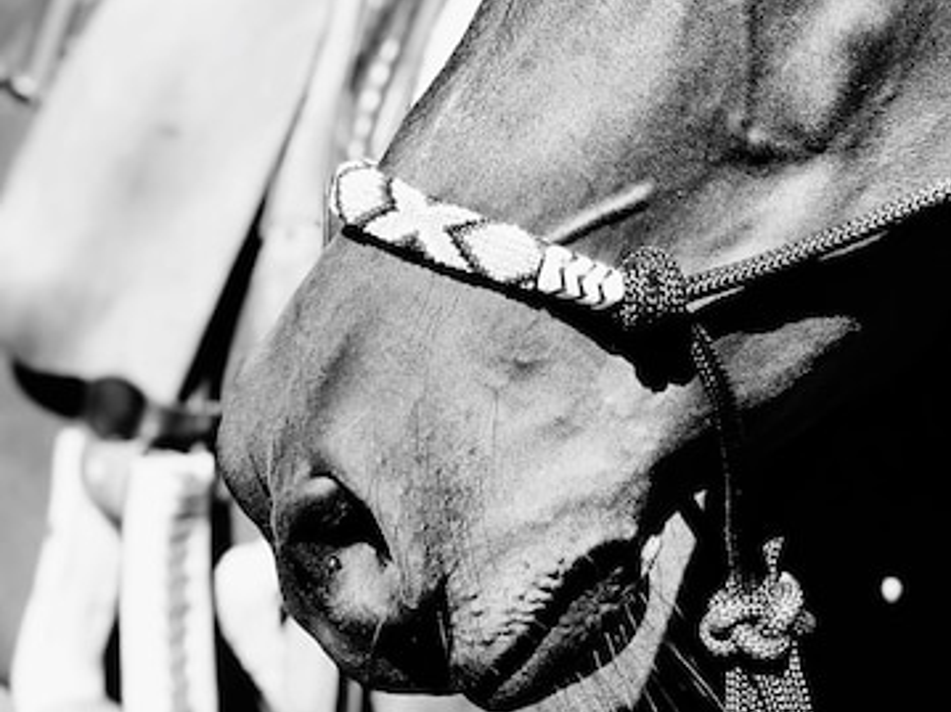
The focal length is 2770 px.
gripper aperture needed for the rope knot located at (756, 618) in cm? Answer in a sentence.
The breadth of the rope knot located at (756, 618) is about 5 centimetres.

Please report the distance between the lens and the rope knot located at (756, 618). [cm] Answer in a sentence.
In camera coordinates, the rope knot located at (756, 618) has a depth of 120 centimetres.

